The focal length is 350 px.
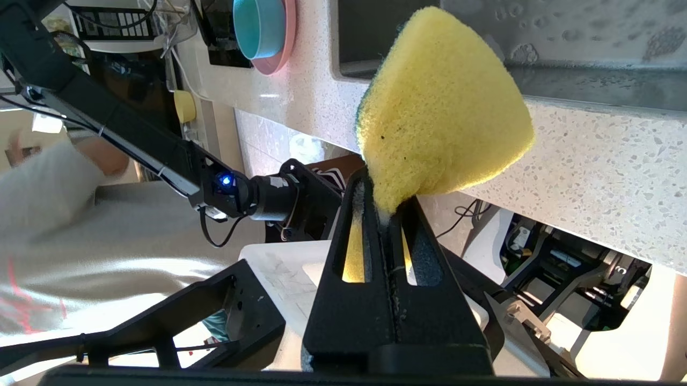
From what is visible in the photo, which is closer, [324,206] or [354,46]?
[354,46]

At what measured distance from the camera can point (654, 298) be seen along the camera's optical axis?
799mm

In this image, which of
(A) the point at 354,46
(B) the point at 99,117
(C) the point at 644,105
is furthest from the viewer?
(A) the point at 354,46

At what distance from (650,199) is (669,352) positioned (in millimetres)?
853

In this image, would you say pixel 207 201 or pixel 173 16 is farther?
pixel 173 16

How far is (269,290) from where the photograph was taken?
0.999 ft

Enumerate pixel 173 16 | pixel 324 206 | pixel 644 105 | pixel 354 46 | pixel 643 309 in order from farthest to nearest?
pixel 173 16, pixel 643 309, pixel 324 206, pixel 354 46, pixel 644 105

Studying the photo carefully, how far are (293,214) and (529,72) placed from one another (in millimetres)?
452

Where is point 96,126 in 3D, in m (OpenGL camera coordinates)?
(-0.316, 0.087, -0.443)

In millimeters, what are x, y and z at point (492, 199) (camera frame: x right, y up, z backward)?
(145, -5, -334)

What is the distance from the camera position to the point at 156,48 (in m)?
1.234

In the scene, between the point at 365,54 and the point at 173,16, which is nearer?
the point at 365,54

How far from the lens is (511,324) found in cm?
40.1

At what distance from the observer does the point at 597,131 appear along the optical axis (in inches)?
9.86

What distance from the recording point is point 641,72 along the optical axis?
372 mm

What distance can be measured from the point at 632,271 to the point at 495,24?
0.821m

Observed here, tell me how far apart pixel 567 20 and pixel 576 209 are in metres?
0.294

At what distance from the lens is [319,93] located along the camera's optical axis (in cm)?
54.4

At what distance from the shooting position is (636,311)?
2.725ft

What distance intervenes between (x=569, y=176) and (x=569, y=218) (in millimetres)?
35

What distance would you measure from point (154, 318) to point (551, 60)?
1.791ft

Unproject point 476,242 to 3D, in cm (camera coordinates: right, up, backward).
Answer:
(44.6, -16.0, -115.5)

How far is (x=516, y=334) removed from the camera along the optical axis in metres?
0.381
